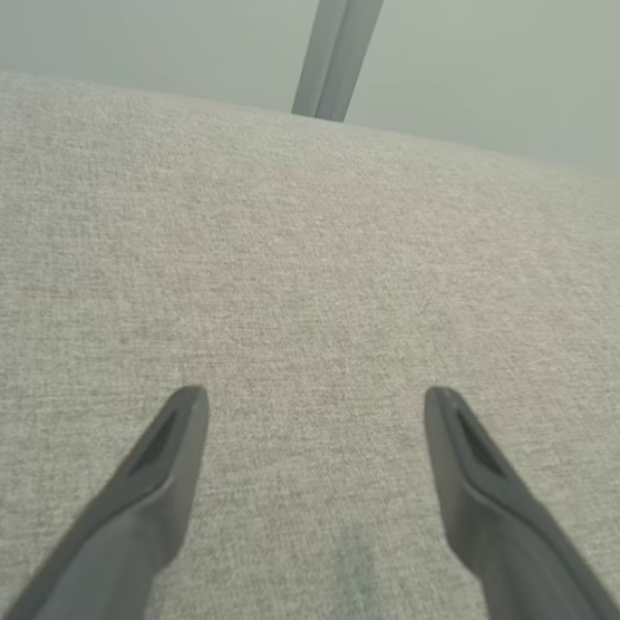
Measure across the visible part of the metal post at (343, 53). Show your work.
Real size ≈ 6.7 cm
Opposite edges: (307, 44), (364, 59)
Size in pixels = √((364 - 307)² + (59 - 44)²) = 59 px
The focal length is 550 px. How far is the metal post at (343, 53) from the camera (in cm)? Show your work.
Depth = focal length · real size / size in pixels = 550 · 6.7 / 59 = 62.5 cm
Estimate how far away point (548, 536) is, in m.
0.072
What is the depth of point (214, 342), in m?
0.159
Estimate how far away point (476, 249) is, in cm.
24.0
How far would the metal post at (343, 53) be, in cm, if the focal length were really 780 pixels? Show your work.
Depth = focal length · real size / size in pixels = 780 · 6.7 / 59 = 88.6 cm
